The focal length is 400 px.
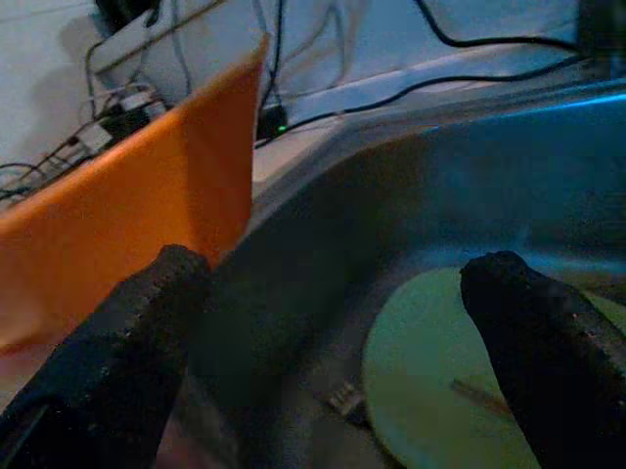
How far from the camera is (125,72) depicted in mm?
826

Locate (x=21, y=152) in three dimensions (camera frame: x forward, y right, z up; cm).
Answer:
(76.9, -58.5, 15.3)

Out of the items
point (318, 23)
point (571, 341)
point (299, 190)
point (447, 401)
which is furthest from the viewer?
point (318, 23)

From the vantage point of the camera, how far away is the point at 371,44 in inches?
18.92

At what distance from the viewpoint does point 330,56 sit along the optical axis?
0.518 m

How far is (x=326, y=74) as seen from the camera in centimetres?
54.0

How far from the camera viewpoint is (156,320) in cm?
7.2

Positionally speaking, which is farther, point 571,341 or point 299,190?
point 299,190

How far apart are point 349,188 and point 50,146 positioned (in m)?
0.709

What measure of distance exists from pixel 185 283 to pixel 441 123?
1.191 ft

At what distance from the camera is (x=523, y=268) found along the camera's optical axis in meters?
0.086

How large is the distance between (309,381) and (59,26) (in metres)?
0.883

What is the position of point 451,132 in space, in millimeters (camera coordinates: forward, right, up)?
(385, 136, 97)

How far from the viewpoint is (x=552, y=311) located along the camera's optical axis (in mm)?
70

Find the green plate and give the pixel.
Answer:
(429, 372)

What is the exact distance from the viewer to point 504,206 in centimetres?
39.3

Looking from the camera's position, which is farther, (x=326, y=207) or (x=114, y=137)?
(x=114, y=137)

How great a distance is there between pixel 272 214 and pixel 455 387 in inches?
8.52
